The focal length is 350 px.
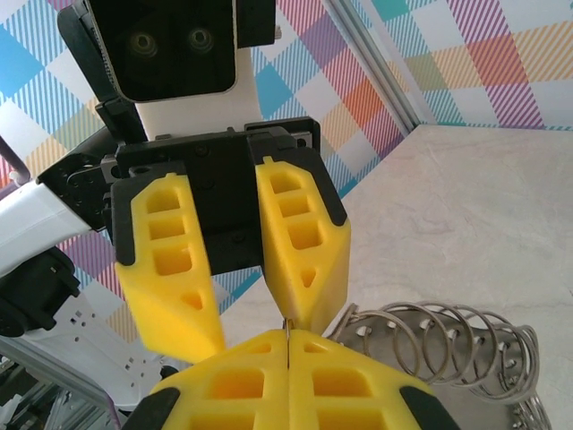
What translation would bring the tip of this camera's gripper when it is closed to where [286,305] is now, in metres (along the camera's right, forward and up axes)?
(0.000, 0.021, 0.006)

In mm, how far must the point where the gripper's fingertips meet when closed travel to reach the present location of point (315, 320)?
11

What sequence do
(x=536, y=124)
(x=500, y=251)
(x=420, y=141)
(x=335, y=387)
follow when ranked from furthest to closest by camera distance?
(x=420, y=141) > (x=536, y=124) > (x=500, y=251) > (x=335, y=387)

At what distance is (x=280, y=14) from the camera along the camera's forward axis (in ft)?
2.463

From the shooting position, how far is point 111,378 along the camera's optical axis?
46.8cm

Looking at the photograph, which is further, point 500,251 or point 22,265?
point 500,251

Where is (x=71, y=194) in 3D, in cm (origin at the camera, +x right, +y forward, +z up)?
(-15.2, 25.1, 1.5)

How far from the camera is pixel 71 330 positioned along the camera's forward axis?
1.390 feet

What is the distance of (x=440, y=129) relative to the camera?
78.7 centimetres

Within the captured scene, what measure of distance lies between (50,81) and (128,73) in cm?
68.8

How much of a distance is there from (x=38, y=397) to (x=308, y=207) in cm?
146.2

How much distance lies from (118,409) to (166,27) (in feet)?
1.784

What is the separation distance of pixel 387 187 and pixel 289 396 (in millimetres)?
736

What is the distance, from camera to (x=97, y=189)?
0.790ft

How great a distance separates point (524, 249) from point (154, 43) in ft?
1.640

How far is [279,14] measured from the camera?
2.461ft

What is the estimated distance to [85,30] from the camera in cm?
19.2

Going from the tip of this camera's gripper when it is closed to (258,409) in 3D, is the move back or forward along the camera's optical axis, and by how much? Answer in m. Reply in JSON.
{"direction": "back", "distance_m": 0.035}

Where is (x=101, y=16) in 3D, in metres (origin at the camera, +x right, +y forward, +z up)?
(-0.055, 0.105, 0.060)

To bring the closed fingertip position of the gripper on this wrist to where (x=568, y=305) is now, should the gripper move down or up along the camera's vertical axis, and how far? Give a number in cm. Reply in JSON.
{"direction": "down", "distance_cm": 6.1}

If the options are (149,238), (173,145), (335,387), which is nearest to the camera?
(335,387)

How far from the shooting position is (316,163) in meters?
0.134

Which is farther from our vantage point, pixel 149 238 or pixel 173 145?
pixel 173 145

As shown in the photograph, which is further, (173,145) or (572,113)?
(572,113)

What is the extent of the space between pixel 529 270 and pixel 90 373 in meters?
0.576

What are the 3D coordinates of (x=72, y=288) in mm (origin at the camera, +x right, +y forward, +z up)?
(-254, 421, -87)

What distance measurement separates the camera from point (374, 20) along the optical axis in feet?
2.454
